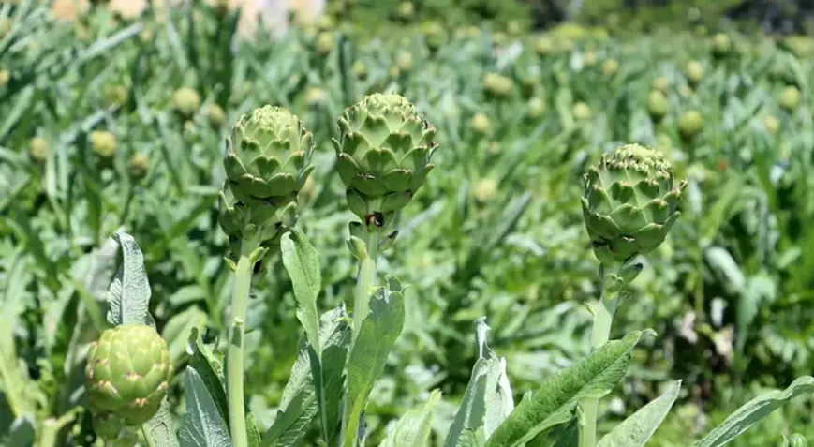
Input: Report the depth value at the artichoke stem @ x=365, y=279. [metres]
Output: 1.254 metres
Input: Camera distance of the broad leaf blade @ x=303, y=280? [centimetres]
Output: 127.2 centimetres
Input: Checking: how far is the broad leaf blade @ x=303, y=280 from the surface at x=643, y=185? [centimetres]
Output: 31.2 centimetres
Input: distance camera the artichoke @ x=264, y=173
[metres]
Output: 1.213 metres
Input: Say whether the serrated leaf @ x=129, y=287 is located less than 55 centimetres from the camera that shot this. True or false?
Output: False
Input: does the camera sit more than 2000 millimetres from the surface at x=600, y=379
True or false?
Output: False
